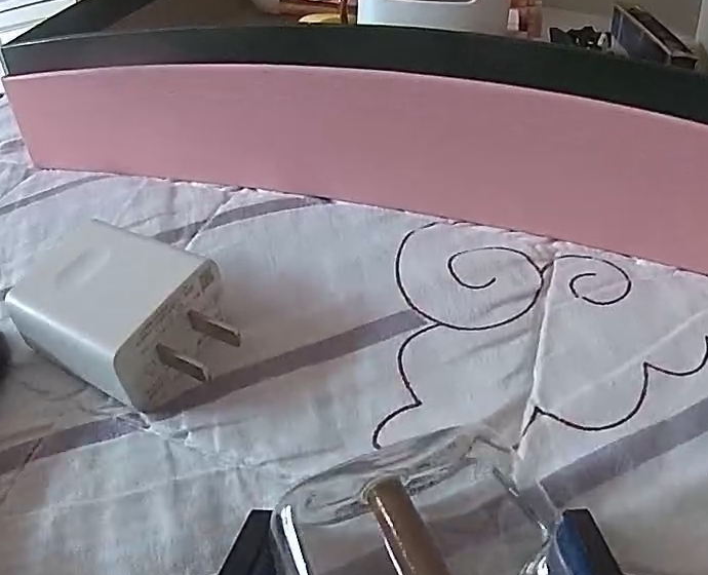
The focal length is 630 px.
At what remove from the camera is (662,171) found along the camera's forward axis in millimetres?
152

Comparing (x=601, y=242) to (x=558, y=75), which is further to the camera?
(x=601, y=242)

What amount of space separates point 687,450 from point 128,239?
14.8 cm

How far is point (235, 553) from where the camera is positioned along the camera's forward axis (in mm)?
97

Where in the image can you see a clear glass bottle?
(428, 561)

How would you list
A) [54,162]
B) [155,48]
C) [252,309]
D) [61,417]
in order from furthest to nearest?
[54,162], [155,48], [252,309], [61,417]

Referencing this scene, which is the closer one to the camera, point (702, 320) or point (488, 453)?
point (488, 453)

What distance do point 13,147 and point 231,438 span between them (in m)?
0.22

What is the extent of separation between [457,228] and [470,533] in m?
0.10

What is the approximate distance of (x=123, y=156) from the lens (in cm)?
22.9

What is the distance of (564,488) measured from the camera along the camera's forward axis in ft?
0.38

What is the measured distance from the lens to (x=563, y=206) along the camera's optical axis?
0.17 metres

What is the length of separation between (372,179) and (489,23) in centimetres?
6.9

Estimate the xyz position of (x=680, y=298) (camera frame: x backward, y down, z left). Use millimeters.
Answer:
(-155, 1, -88)

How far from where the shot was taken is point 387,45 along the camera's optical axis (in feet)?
0.54

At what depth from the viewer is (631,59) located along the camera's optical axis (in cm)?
14.1

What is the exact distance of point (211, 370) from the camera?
0.499 ft

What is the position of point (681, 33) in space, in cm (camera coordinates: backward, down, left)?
(-31.3, -15.5, -18.4)
